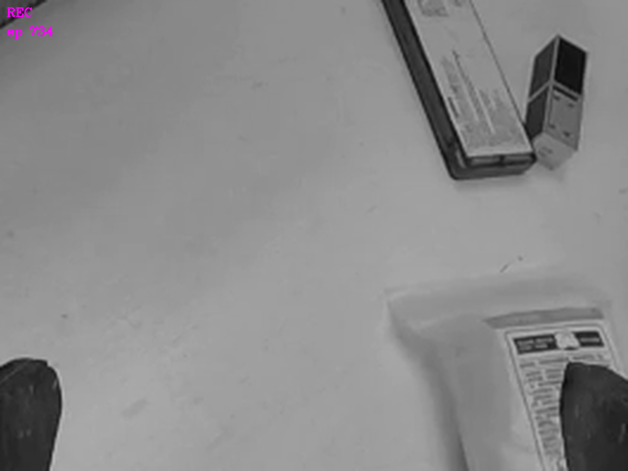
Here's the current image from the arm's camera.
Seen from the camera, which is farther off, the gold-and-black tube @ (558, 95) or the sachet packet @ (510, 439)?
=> the gold-and-black tube
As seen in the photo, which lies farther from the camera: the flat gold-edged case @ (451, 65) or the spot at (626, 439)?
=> the flat gold-edged case @ (451, 65)
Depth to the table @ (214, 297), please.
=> 38.6 centimeters
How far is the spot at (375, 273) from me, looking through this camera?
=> 42.5 centimeters
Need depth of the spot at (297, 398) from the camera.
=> 38.1 centimeters
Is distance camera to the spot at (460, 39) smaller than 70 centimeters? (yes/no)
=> yes
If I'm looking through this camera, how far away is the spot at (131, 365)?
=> 35.7 centimeters
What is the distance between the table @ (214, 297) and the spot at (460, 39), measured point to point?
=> 21.2 centimeters
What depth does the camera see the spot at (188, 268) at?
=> 38.6 centimeters
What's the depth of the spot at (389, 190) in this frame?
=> 45.1 centimeters
